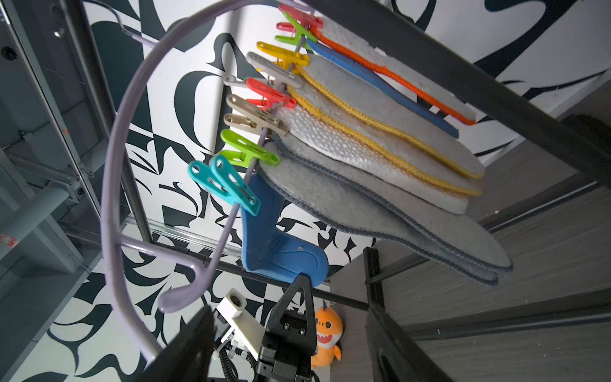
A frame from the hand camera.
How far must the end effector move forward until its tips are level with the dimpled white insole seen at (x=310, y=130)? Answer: 13.4 centimeters from the fingertips.
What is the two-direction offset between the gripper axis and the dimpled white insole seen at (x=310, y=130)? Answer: Go 1.3 centimeters to the right and 4.8 centimeters up.
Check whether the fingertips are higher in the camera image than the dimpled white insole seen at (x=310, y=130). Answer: No.
